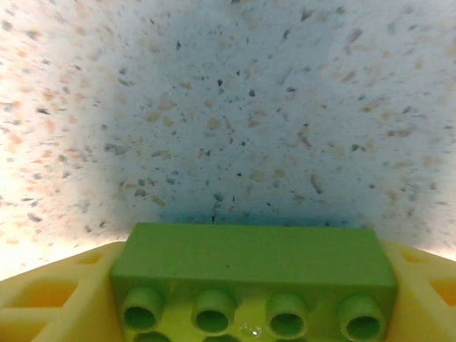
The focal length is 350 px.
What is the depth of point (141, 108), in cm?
9.0
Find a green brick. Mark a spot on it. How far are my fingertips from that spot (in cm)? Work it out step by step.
Where the fingertips would meet: pixel (252, 262), depth ≈ 9.3 cm
Green brick: pixel (190, 282), depth ≈ 7.6 cm
Forward = object depth − fingertip depth = 7.6 − 9.3 = -1.7 cm
Right of the fingertips ≈ -1.4 cm
Down from the fingertips ≈ -0.2 cm
Total distance = √(forward² + right² + down²) = √((-1.7)² + (-1.4)² + (-0.2)²) = 2.2 cm
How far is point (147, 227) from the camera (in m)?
0.091
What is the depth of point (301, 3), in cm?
7.9
